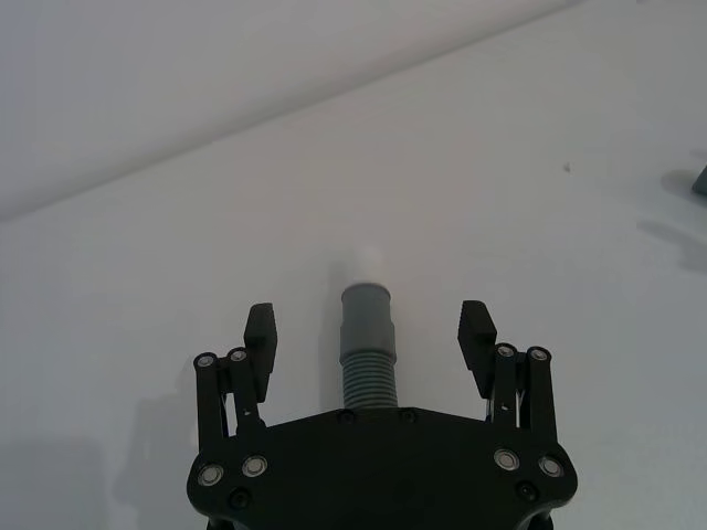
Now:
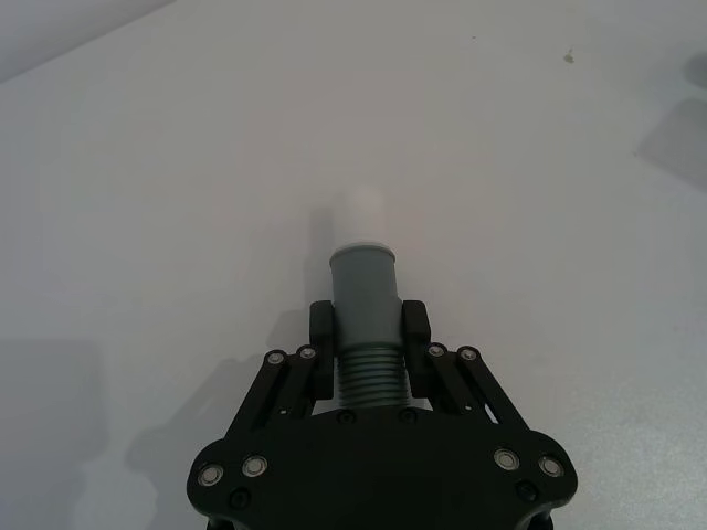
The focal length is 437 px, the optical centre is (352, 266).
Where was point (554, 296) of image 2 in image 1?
[544, 341]
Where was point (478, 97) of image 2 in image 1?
[493, 193]
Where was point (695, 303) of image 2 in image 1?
[666, 356]
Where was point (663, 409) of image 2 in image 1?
[633, 436]
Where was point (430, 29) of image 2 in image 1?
[459, 144]
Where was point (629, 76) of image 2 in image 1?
[616, 184]
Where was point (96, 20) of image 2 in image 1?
[219, 130]
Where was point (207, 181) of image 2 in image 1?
[283, 240]
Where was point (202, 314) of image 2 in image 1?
hidden
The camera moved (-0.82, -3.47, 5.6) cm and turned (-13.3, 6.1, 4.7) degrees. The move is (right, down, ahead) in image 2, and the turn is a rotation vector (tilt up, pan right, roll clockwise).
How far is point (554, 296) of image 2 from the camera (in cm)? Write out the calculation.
Same point in image 1: (544, 341)
Lens distortion: small
With the camera's turn undone = (544, 341) rotated by (13.3, -6.1, -4.7) degrees = (490, 225)
Disparity in y = 225 − 296 = -71 px
Pixels from centre = 225 − 266 = -41 px
Depth = (focal length × move down − pixels from centre × move ahead) ÷ disparity = (437 × (-3.47) − (-41) × 5.6) ÷ (-71) = (-1516.39 − (-229.6)) ÷ (-71) = -1286.79 ÷ (-71) = 18.1 cm
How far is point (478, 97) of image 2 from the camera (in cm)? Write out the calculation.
Same point in image 1: (493, 193)
Lens distortion: small
With the camera's turn undone = (493, 193) rotated by (13.3, -6.1, -4.7) degrees = (440, 76)
Disparity in x = 440 − 478 = -38 px
Pixels from centre = 440 − 352 = 88 px
Depth = (focal length × move right − pixels from centre × move ahead) ÷ disparity = (437 × (-0.82) − 88 × 5.6) ÷ (-38) = (-358.34 − 492.8) ÷ (-38) = -851.14 ÷ (-38) = 22.4 cm
